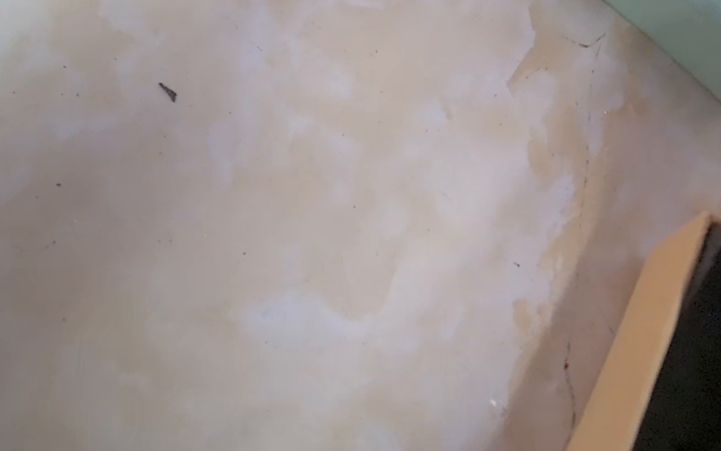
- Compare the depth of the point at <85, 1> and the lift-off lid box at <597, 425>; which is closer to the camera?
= lift-off lid box at <597, 425>
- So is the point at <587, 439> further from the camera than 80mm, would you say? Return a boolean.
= True
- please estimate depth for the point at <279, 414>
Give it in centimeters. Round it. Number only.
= 12
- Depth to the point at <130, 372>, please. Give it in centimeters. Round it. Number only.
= 12
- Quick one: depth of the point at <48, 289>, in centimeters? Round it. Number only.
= 13
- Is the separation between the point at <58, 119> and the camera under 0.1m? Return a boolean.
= False
